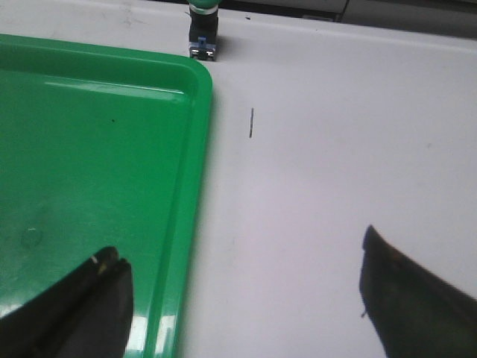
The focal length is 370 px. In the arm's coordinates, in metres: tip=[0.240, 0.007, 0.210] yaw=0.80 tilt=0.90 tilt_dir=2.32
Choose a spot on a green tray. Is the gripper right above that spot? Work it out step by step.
Green tray: pixel (103, 124)
Where the gripper would land: (230, 341)
Error right in the image ≈ -0.126 m
Error up in the image ≈ 0.193 m
Image right, in the arm's axes = (cos(yaw), sin(yaw)) = (cos(0.80), sin(0.80)) = (0.697, 0.717)
Image up, in the arm's axes = (-sin(yaw), cos(yaw)) = (-0.717, 0.697)
Move = error right × image right + error up × image up = -0.126 × (0.697, 0.717) + 0.193 × (-0.717, 0.697) = (-0.226, 0.044) m
Goal = tip + move = (0.240, 0.007) + (-0.226, 0.044) = (0.014, 0.051) m
Length of the move = √((-0.226)² + 0.044²) = 0.230 m
Lined up (within 0.02 m)? 0.230 ≥ 0.02, so no
